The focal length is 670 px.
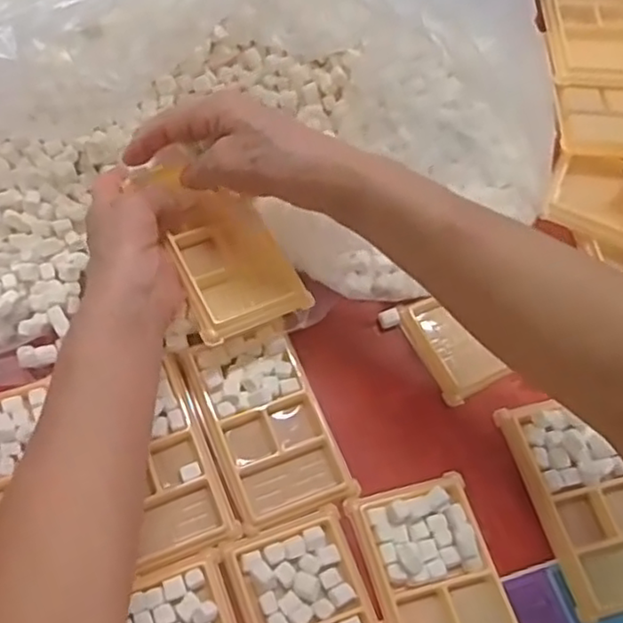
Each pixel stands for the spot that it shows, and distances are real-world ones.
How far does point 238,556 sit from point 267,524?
28 mm

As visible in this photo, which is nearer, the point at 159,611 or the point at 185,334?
the point at 159,611

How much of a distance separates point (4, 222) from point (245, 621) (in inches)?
12.68

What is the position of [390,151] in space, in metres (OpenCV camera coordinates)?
(0.057, -0.119, 0.519)

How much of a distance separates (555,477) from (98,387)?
307 mm

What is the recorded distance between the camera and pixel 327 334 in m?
0.50

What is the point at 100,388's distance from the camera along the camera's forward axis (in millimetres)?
327

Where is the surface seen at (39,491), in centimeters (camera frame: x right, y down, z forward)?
(-12.6, 8.3, 29.6)

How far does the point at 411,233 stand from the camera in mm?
370

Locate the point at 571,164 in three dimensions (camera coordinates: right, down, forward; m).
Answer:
(0.200, -0.114, 0.561)

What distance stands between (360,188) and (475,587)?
0.26 m

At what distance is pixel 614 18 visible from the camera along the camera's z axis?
61.9cm

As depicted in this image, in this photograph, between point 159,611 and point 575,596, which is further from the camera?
point 575,596

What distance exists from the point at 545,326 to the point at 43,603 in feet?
0.89

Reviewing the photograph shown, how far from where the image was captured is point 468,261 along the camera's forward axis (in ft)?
1.19

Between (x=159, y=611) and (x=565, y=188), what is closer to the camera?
(x=159, y=611)

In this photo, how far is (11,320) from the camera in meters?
0.46

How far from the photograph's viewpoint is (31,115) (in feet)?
1.64

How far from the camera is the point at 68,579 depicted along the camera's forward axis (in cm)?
27.7

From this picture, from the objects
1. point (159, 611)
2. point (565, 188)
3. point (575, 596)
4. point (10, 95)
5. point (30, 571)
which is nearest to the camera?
point (30, 571)

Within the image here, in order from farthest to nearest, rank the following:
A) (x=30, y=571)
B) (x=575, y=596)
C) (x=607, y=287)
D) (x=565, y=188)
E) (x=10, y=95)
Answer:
(x=565, y=188) > (x=10, y=95) > (x=575, y=596) > (x=607, y=287) > (x=30, y=571)

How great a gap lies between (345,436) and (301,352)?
0.223ft

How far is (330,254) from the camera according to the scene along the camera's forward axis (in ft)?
1.65
